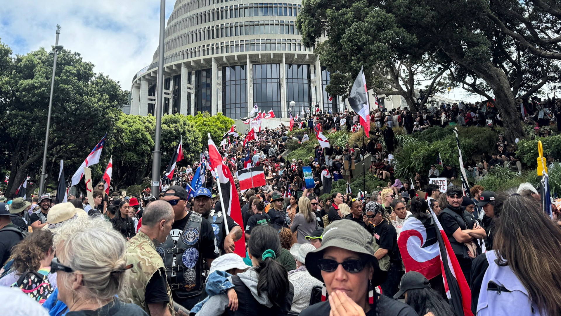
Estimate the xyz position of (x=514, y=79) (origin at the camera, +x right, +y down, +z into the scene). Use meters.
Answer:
(12.49, -4.18, 19.92)

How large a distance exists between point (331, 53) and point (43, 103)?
60.2 ft

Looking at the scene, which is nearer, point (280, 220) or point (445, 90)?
point (280, 220)

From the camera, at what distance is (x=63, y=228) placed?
2.85 m

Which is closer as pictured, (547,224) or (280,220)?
(547,224)

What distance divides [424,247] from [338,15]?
48.0 feet

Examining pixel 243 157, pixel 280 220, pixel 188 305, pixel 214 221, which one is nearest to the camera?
pixel 188 305

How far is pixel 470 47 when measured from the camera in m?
15.2

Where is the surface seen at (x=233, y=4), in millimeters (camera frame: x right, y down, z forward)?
(-8562, -27861, 67875)

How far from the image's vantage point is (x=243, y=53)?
65188mm

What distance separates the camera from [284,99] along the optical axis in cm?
6662

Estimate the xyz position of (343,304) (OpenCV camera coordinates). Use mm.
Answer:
(265, 616, 1580)

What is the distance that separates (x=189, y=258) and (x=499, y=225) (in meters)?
2.94

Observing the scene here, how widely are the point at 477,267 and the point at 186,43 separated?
7309cm

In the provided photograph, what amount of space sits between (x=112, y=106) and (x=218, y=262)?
27.6m

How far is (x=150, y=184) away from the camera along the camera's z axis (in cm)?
3559

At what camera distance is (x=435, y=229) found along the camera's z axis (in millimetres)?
4020

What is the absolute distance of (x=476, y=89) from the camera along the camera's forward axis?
61.2ft

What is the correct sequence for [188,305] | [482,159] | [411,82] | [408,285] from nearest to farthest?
1. [408,285]
2. [188,305]
3. [482,159]
4. [411,82]

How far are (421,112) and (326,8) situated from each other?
7762 mm

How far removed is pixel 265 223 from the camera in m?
6.14

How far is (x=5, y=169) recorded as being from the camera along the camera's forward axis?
27.2 meters

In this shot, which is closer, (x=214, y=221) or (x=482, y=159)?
(x=214, y=221)
